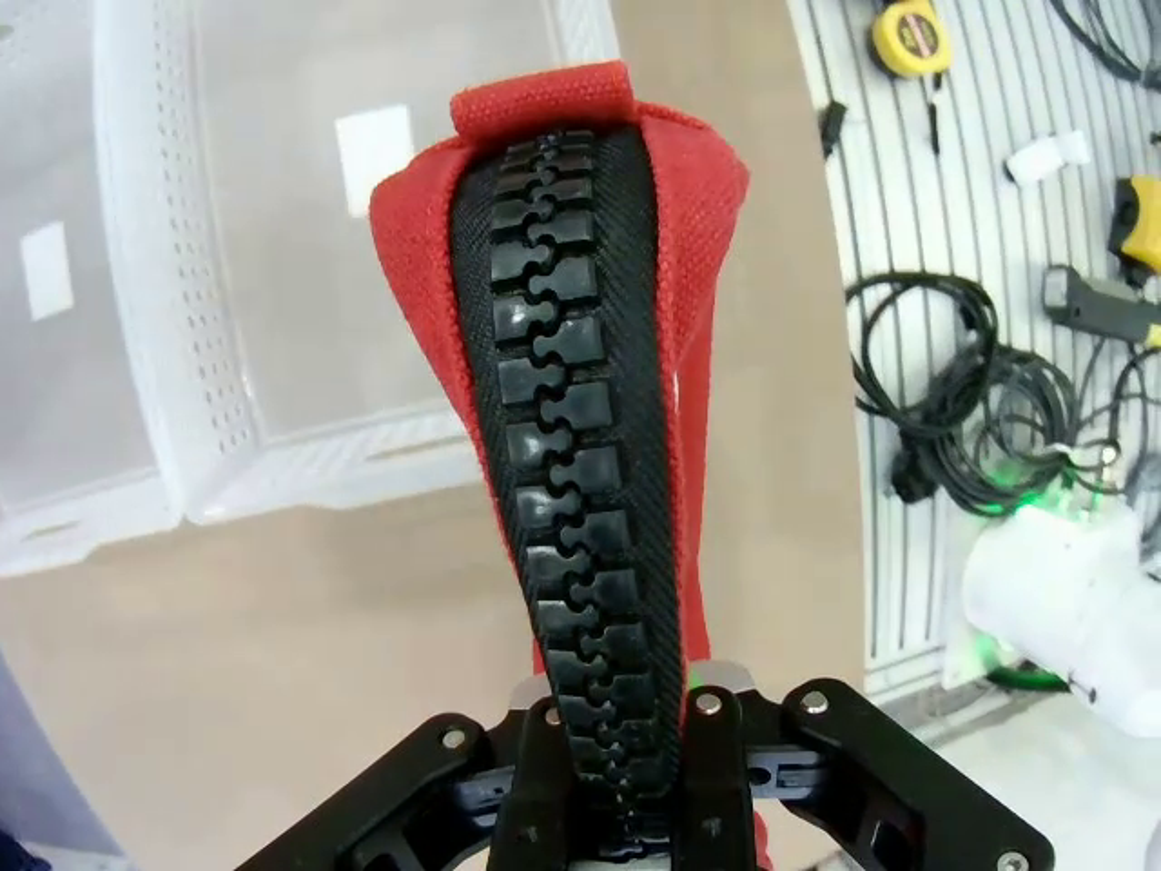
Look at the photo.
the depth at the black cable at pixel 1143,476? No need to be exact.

52cm

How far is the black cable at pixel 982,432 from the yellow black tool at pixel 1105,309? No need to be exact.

17cm

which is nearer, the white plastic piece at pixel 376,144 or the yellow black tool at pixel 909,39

the white plastic piece

